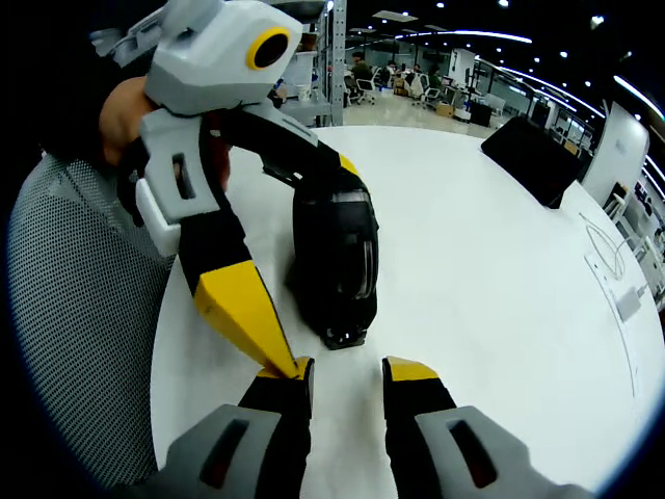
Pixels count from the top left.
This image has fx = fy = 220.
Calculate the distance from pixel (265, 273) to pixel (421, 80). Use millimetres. 5579 mm
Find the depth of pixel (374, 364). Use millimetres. 130 mm
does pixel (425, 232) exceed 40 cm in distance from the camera no
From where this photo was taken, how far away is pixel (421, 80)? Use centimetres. 358.8 cm
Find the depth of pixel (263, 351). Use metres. 0.072 m
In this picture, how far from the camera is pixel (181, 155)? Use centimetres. 6.5 cm
